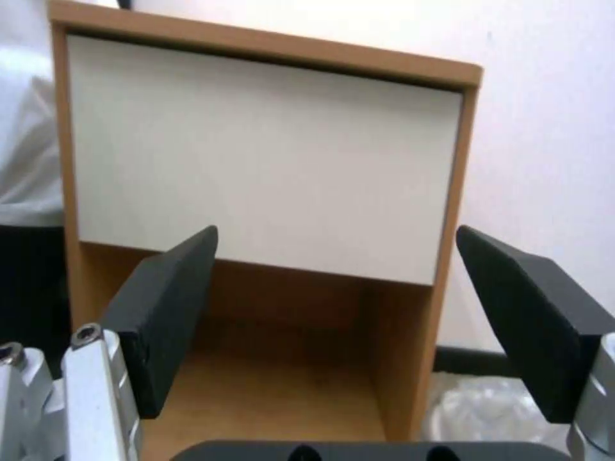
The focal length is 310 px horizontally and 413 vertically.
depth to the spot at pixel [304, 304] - 63.4 centimeters
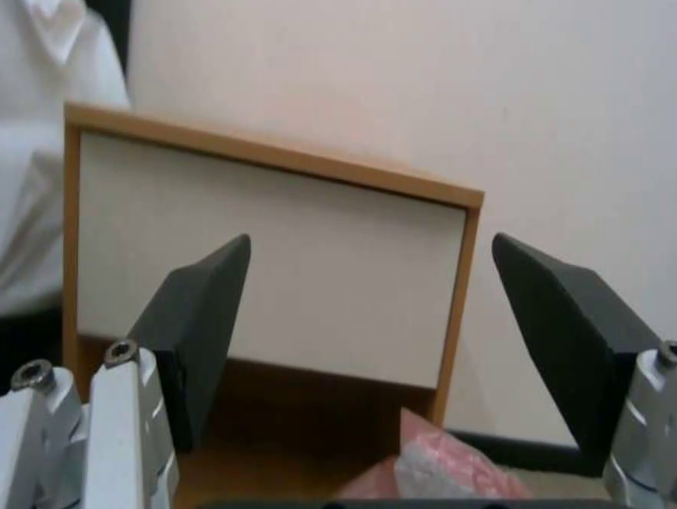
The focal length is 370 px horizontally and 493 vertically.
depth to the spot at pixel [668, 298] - 75.5 centimeters
